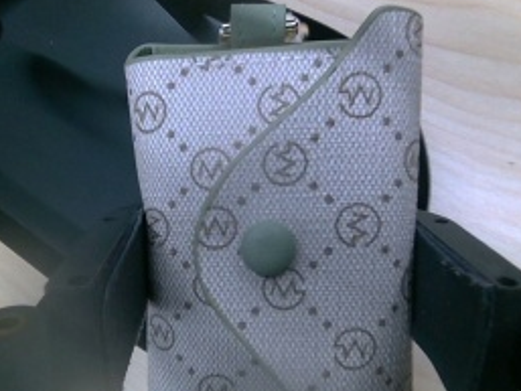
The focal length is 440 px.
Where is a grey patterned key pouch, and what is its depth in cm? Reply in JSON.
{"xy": [276, 124], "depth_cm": 8.1}
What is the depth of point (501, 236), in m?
0.17
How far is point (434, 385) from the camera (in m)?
0.17
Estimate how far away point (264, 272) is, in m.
0.08
